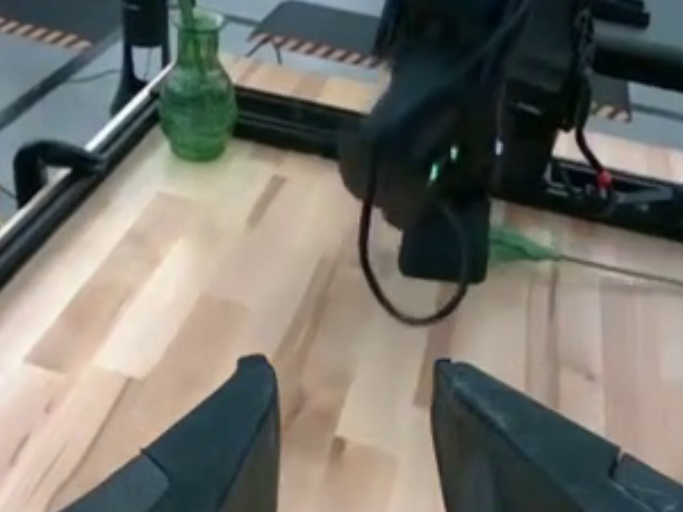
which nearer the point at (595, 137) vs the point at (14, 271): The point at (14, 271)
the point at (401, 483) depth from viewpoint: 46 cm
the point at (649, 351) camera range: 59 cm
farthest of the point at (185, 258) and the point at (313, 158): The point at (313, 158)
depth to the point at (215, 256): 61 cm
